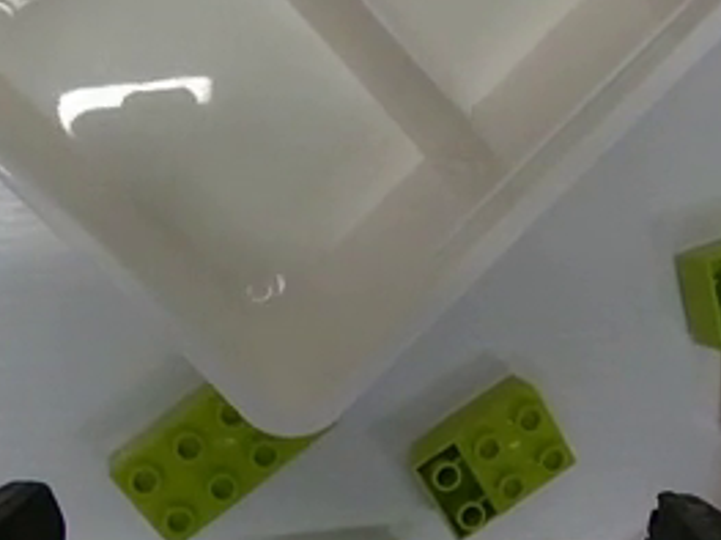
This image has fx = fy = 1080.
If someone looked at this image through the back of the sheet, on which side of the small green lego at pixel [497, 450] would they see the wider green lego at pixel [193, 467], left or right? Answer: Right
If someone blew on the small green lego at pixel [497, 450] from the side facing away from the middle of the photo, which way would it drift in the image, right or left? Answer: Left
